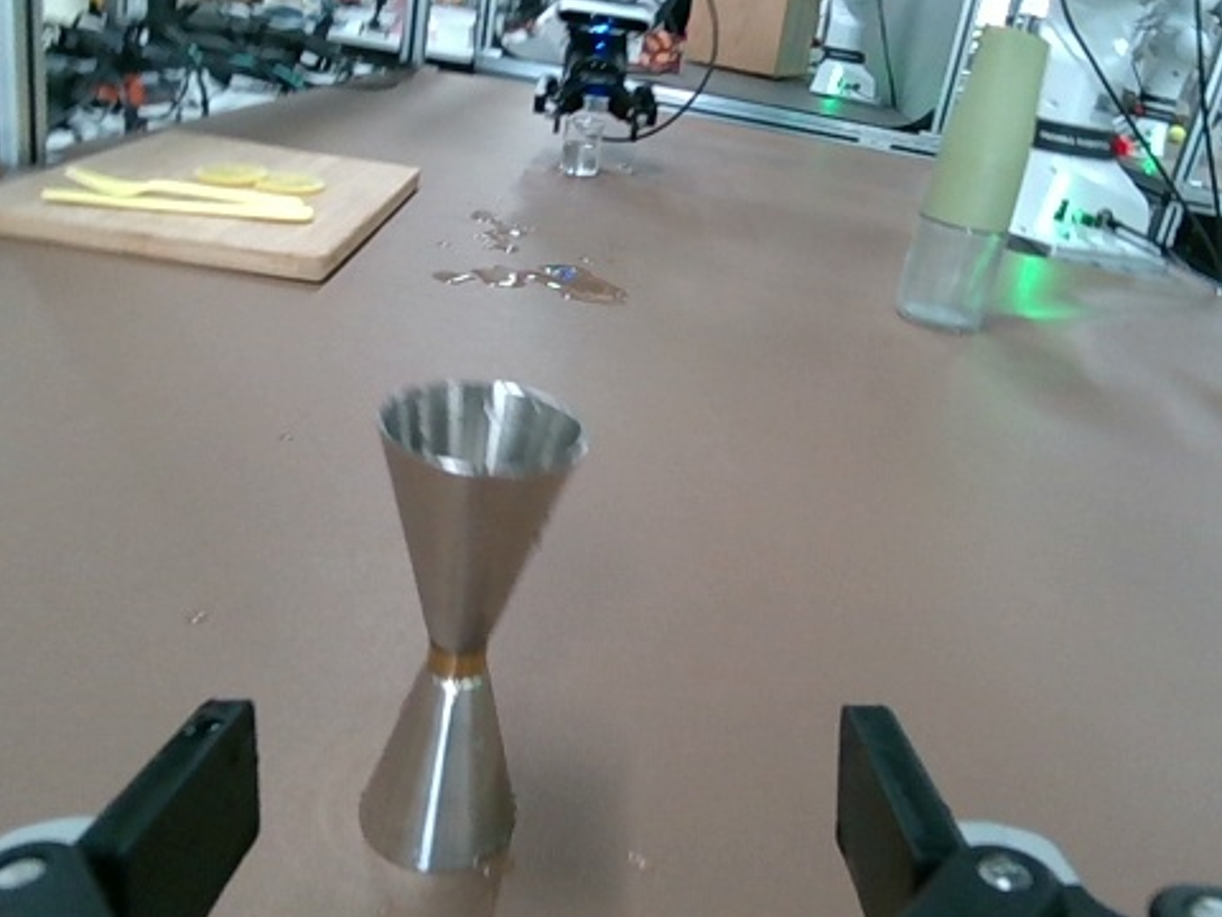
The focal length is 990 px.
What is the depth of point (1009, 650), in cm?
37.7
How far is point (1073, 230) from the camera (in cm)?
117.3
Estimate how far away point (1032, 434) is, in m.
0.603
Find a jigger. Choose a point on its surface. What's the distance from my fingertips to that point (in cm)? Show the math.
Where the fingertips would meet: pixel (553, 723), depth: about 16.4 cm
Jigger: pixel (456, 645), depth: about 23.9 cm
Ahead = object depth - fingertip depth = 23.9 - 16.4 = 7.5 cm
Right of the fingertips: about -2.8 cm
Down from the fingertips: about 0.9 cm
Total distance = sqrt(ahead^2 + right^2 + down^2) = sqrt(7.5^2 + (-2.8)^2 + 0.9^2) = 8.1 cm
